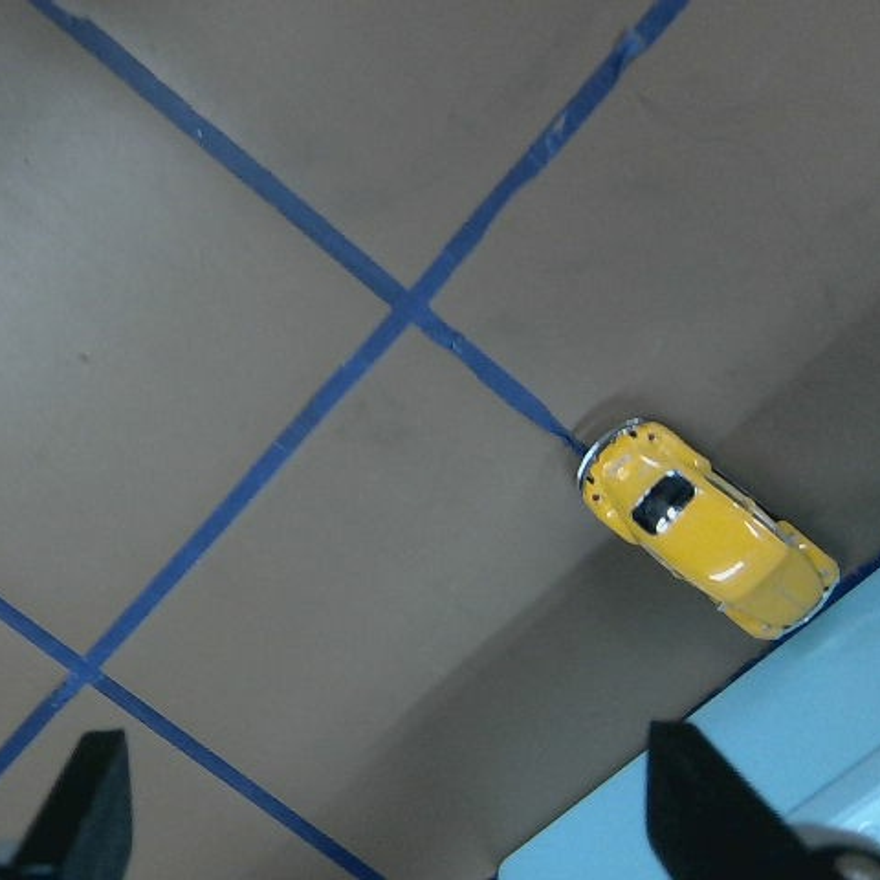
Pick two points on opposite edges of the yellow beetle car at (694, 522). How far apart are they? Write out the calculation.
Actual span ~ 12.1 cm
Edge pixels: (595, 444), (812, 614)
Span in the image = sqrt((812 - 595)**2 + (614 - 444)**2) = 276 px
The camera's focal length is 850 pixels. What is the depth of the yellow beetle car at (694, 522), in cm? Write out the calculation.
Depth = focal length * actual span / span in the image = 850 * 12.1 / 276 = 37.3 cm
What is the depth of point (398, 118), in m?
0.342
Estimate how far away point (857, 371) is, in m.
0.361
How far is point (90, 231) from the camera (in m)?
0.363
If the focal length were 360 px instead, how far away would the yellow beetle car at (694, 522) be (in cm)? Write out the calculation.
Depth = focal length * actual span / span in the image = 360 * 12.1 / 276 = 15.8 cm
